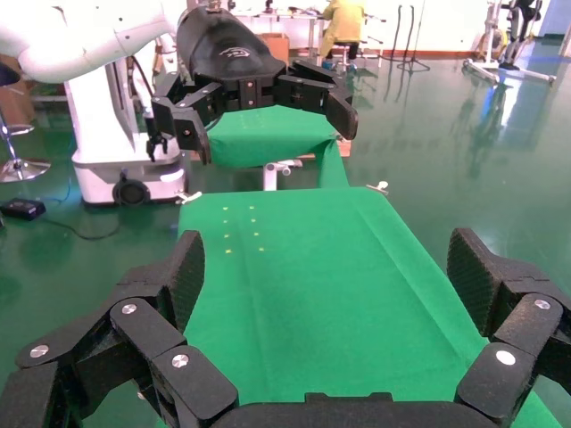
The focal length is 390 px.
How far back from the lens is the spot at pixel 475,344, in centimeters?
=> 64.7 cm from the camera.
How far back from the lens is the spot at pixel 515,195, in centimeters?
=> Roughly 221.0 cm from the viewpoint.
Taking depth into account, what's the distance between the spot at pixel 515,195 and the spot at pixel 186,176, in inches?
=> About 75.1 in.
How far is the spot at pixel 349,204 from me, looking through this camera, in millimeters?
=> That's 1048 mm.
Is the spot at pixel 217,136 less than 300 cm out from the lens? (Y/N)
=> Y
